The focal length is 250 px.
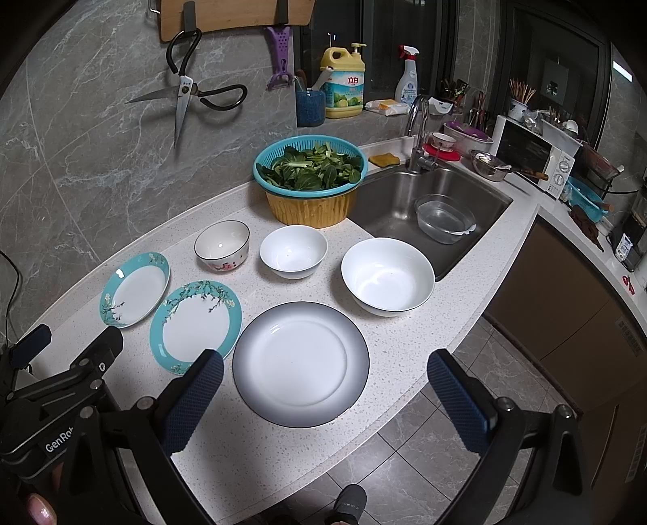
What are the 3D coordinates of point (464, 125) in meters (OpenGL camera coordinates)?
(0.735, 0.801, -0.983)

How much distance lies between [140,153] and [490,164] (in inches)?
48.35

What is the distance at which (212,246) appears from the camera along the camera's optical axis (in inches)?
18.10

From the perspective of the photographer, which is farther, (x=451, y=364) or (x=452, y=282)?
(x=452, y=282)

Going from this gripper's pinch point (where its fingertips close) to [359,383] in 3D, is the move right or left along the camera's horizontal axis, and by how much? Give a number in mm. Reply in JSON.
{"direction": "right", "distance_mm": 45}

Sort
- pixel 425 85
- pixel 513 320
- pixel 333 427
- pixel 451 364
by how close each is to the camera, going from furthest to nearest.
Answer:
pixel 513 320, pixel 425 85, pixel 333 427, pixel 451 364

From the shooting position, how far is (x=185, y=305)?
39.6 centimetres

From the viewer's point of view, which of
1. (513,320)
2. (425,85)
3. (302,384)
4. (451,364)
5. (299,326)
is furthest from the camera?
(513,320)

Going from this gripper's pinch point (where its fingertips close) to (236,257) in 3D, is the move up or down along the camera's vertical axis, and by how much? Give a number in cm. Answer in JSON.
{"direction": "up", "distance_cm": 7.2}

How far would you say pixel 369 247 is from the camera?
1.422ft

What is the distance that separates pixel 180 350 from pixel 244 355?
11.6 centimetres

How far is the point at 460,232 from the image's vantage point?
0.81 meters

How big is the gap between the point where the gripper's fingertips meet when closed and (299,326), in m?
0.25

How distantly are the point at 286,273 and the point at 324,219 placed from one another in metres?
0.18

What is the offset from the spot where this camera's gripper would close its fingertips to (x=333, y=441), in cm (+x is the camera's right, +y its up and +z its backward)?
(1.0, -17.6, -14.4)

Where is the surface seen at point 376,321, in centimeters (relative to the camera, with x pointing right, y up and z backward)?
(8.4, -7.2, -39.5)

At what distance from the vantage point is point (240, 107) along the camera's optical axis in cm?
42.0

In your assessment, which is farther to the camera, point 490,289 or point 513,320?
point 513,320

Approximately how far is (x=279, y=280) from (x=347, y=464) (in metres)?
0.91

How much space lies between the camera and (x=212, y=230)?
0.45 meters

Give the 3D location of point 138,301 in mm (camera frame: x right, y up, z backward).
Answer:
(-379, -49, -401)

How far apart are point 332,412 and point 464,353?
118.2 centimetres

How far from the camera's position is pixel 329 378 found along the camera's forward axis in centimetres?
32.6

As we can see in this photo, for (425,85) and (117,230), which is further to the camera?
(425,85)

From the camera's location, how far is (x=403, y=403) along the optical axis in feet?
1.02

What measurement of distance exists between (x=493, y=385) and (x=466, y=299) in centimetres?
103.9

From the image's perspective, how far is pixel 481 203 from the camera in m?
0.87
